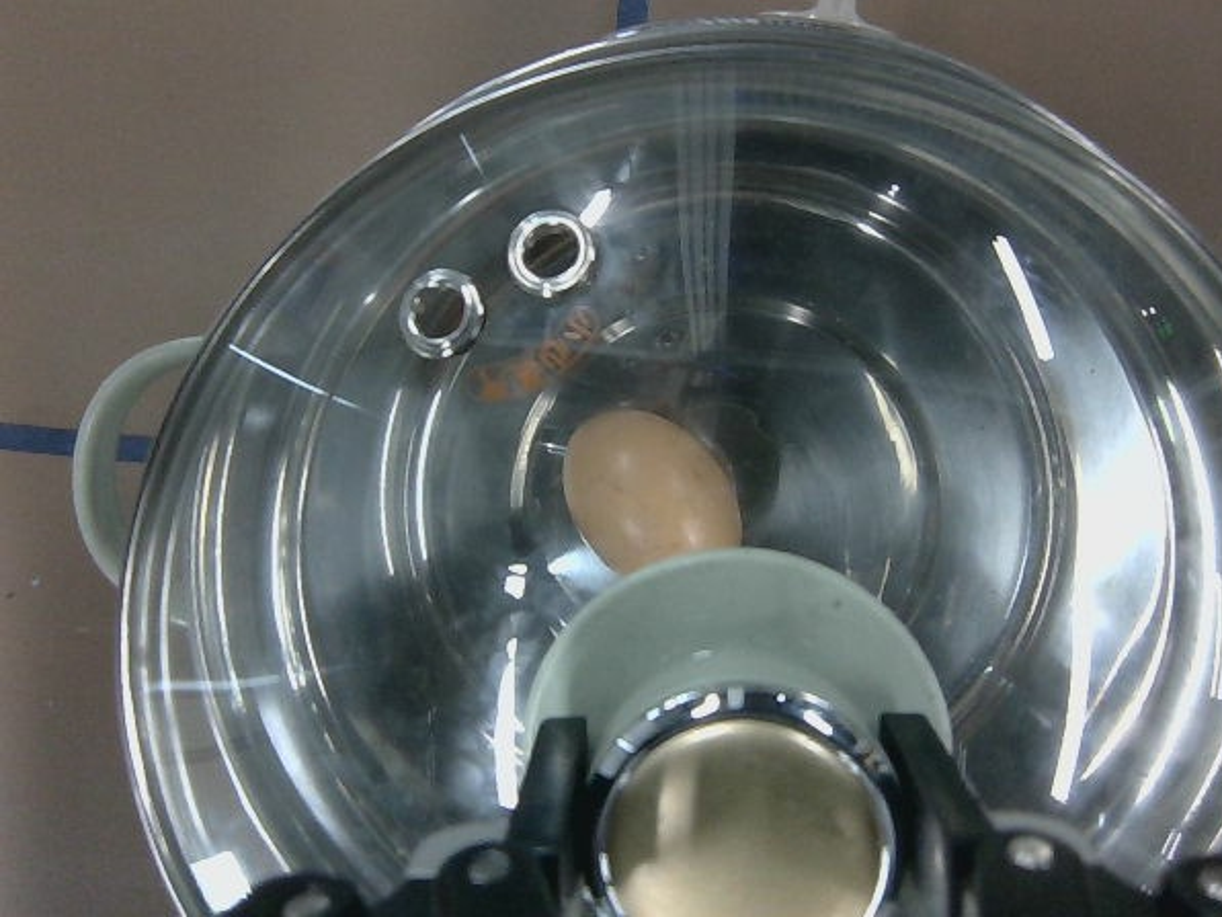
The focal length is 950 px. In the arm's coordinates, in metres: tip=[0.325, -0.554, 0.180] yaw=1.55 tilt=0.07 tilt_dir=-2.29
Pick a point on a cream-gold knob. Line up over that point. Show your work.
Cream-gold knob: pixel (739, 835)
Going straight down, the gripper lands at: (730, 768)
Gap right in the picture ≈ 0.001 m
Gap up in the picture ≈ 0.006 m (as if seen from straight overhead; perspective puts the point's pixel below the landing spot)
Picture right, in the arm's axes = (cos(yaw), sin(yaw)) = (cos(1.55), sin(1.55)) = (0.021, 1.000)
Picture up, in the arm's axes = (-sin(yaw), cos(yaw)) = (-1.000, 0.021)
Move = gap right * picture right + gap up * picture up = 0.001 * (0.021, 1.000) + 0.006 * (-1.000, 0.021) = (-0.006, 0.001) m
Target = tip + move = (0.325, -0.554) + (-0.006, 0.001) = (0.319, -0.553) m
Length of the move = sqrt((-0.006)^2 + 0.001^2) = 0.006 m
Lined up before the move (within 0.02 m)? 0.006 < 0.02, so yes
